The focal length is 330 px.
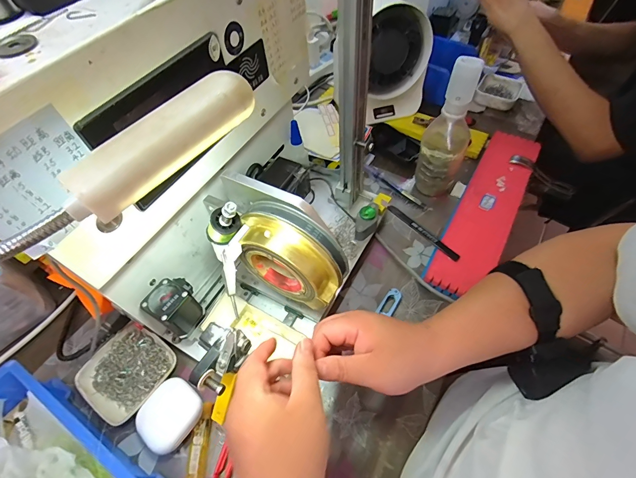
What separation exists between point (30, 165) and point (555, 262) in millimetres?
418

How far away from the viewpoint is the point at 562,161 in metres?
0.662

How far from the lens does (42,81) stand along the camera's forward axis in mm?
190

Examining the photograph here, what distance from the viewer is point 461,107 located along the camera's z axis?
43.5 centimetres

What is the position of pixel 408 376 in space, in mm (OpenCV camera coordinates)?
(78, 119, 285)

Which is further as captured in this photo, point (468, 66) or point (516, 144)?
point (516, 144)

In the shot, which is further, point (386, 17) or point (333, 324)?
point (386, 17)

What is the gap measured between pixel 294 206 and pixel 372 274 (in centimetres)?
22.8

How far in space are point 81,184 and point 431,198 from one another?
0.521 metres

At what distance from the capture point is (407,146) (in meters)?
0.607

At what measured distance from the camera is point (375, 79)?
0.615m

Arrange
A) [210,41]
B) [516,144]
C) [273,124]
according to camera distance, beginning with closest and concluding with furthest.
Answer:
[210,41]
[273,124]
[516,144]

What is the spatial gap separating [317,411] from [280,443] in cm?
3.5

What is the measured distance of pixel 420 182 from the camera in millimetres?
554

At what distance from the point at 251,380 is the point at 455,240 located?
0.352m

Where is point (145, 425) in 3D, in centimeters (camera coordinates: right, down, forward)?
(-19.1, 20.6, 36.7)

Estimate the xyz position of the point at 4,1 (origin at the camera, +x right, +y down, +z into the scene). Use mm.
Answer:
(-209, -158, 220)

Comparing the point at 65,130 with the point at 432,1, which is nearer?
the point at 65,130

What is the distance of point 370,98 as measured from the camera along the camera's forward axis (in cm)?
62.7

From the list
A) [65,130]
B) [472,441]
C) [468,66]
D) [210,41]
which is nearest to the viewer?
[65,130]

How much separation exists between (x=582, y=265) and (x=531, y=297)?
55mm

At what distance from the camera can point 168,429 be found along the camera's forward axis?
367 mm

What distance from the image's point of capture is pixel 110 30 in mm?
209
